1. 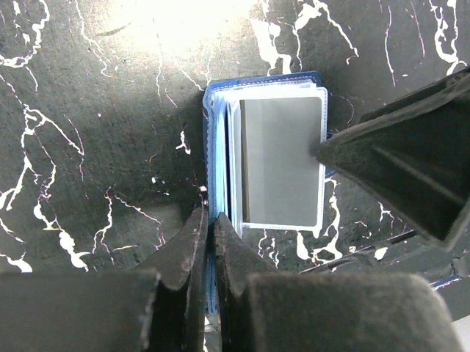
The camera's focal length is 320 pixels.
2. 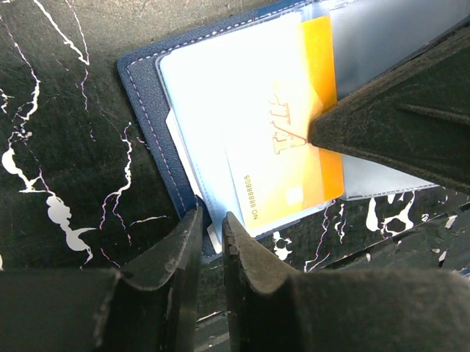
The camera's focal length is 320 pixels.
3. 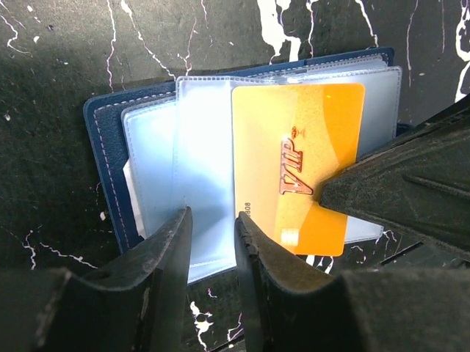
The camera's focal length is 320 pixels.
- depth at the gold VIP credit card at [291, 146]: 0.145 m
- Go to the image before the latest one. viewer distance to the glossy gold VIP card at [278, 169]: 0.151 m
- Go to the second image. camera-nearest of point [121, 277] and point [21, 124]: point [121, 277]
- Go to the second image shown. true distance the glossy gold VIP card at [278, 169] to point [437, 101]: 0.067 m
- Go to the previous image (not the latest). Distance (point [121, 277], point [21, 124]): 0.102 m
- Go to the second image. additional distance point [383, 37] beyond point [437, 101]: 0.033 m
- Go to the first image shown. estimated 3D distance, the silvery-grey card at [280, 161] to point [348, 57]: 0.089 m
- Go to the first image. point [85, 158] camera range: 0.192 m
